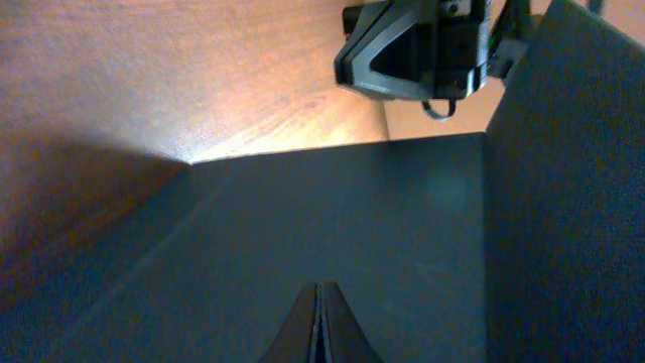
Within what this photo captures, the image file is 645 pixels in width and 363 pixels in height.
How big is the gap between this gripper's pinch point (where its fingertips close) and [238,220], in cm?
10.6

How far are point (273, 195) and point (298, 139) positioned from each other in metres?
0.315

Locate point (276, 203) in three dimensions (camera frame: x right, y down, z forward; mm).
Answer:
(-28, 12, 192)

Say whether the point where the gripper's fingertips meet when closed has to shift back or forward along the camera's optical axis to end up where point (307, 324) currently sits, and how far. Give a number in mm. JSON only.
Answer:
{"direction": "back", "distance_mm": 28}

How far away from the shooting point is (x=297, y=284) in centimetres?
12.8

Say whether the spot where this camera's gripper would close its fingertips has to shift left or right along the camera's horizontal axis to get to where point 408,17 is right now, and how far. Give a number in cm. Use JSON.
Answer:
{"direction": "right", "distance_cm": 5.2}

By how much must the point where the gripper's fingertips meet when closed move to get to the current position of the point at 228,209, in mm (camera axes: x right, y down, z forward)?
(-59, -17, 111)

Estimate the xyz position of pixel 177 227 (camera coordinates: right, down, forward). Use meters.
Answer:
(-0.094, 0.029, 0.210)

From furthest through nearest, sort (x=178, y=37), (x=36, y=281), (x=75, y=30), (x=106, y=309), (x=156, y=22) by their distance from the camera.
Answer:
(x=178, y=37) > (x=156, y=22) > (x=75, y=30) > (x=36, y=281) > (x=106, y=309)

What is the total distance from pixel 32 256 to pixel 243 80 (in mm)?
273

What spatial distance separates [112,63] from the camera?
0.260 metres

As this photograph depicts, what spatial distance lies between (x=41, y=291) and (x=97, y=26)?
0.195m

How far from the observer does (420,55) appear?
0.218 meters

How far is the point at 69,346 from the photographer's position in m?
0.146

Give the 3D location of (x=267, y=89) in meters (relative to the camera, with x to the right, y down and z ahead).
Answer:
(-0.076, -0.126, 0.442)

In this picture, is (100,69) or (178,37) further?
(178,37)

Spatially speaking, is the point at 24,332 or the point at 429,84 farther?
the point at 429,84

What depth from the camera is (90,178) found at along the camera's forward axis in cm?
24.2

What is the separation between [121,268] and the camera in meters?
0.189

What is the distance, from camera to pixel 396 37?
0.705 ft

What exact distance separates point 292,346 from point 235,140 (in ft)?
1.139

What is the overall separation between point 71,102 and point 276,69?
0.910 ft

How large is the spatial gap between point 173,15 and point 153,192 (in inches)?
6.75

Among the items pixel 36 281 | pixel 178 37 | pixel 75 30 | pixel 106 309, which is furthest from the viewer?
pixel 178 37

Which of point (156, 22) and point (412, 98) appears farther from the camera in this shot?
point (156, 22)

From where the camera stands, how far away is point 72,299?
0.178 meters

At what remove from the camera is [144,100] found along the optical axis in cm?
28.3
